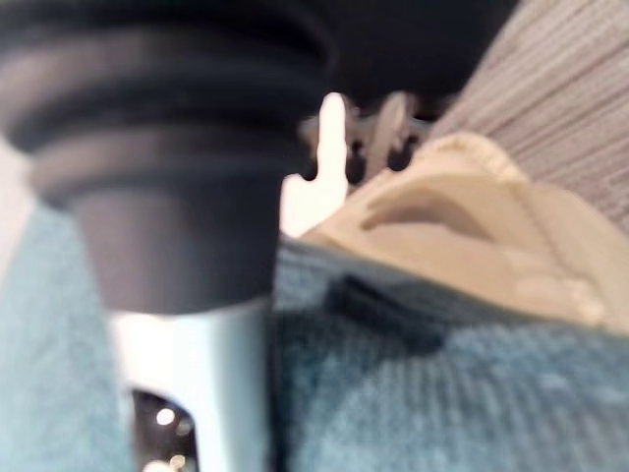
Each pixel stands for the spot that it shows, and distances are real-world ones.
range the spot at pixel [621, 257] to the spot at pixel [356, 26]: 178 millimetres
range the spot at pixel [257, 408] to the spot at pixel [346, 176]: 130 millimetres
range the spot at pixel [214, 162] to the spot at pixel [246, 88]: 12 millimetres
